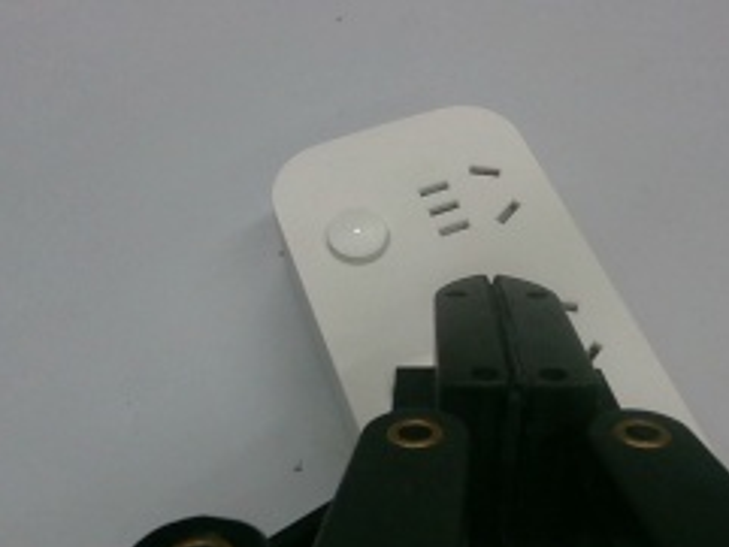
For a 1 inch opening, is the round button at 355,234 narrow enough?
Yes
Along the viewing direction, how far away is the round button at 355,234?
Around 6.2 inches
